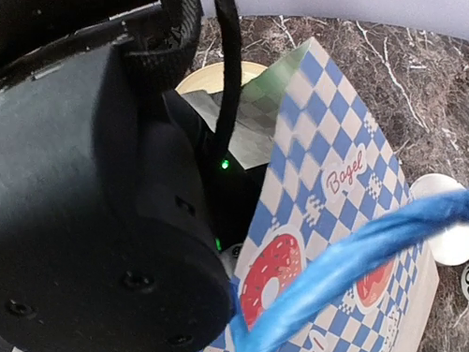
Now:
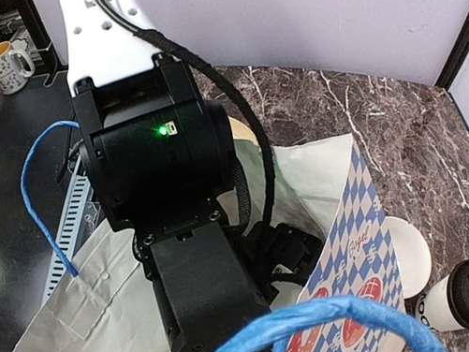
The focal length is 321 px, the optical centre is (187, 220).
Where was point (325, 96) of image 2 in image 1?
[362, 47]
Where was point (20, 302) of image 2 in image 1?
hidden
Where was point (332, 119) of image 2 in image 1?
[371, 70]
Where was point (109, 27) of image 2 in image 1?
out of view
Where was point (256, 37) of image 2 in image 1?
out of view
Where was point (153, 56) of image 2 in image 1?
out of view
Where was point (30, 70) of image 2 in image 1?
hidden
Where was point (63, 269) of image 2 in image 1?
hidden
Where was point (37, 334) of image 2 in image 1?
moved
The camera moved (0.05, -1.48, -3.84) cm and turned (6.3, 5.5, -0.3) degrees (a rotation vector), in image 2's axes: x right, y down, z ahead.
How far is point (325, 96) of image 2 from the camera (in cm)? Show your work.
Match in image 1: (362, 47)
Lens distortion: too large to triangulate
Depth ~ 58.1 cm
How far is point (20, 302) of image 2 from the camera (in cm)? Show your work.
Match in image 1: hidden, so can't triangulate
Depth ~ 45.2 cm
